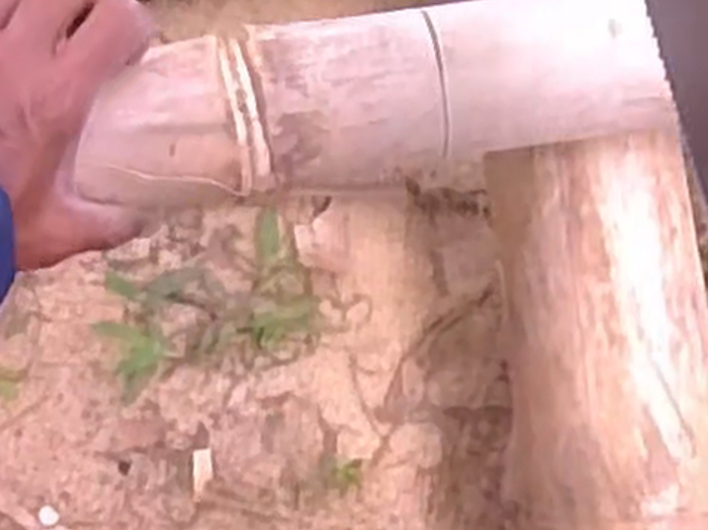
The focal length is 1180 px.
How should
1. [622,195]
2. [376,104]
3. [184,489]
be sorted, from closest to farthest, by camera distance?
[376,104] → [622,195] → [184,489]

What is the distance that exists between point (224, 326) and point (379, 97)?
21.2 cm

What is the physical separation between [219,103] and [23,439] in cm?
25.7

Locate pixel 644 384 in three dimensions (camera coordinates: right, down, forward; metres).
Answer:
(0.123, 0.051, 0.535)

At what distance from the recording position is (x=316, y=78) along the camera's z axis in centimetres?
46.1

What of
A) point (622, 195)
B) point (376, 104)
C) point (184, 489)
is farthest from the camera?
point (184, 489)

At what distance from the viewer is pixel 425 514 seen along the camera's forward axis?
63.9cm

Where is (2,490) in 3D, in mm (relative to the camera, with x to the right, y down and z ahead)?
(-185, 119, 613)

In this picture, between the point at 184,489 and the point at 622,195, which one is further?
the point at 184,489

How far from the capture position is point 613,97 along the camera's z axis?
1.595 ft

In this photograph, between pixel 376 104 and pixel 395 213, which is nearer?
pixel 376 104

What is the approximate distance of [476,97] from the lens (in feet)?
1.564

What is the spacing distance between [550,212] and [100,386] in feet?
0.839

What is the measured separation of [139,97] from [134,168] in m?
0.028

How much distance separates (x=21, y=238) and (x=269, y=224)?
232 mm

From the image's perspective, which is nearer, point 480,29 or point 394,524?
point 480,29

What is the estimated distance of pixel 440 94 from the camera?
0.473 m

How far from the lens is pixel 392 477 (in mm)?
639

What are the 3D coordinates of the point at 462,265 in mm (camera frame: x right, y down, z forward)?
(59, 0, 667)

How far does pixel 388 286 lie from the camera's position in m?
0.658

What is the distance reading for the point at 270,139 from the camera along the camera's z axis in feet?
1.521

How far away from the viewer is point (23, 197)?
0.419m

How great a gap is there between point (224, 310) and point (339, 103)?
20.6 centimetres
